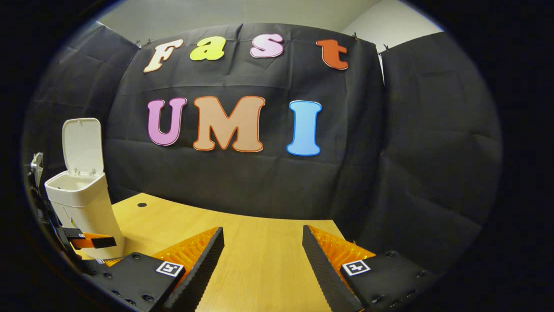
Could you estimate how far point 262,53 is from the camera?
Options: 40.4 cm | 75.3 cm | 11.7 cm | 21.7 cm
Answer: 75.3 cm
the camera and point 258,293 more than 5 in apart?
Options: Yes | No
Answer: Yes
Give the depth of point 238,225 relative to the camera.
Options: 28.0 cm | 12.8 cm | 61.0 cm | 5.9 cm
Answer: 61.0 cm
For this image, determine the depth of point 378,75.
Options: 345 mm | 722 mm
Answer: 722 mm
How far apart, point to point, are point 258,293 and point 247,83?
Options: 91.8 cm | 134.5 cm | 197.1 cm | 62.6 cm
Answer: 91.8 cm
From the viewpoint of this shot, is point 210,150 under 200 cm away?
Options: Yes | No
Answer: Yes
